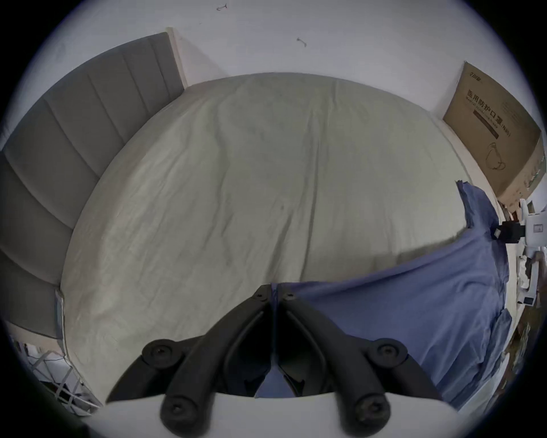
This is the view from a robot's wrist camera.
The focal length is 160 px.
| pixel x=368, y=323 distance from lens | 5.1 in. |
| estimated 3D distance, pixel x=201, y=296 to pixel x=146, y=216 | 6.0 in. |
| pixel x=235, y=279 or pixel x=387, y=194 farther away | Pixel x=387, y=194. |
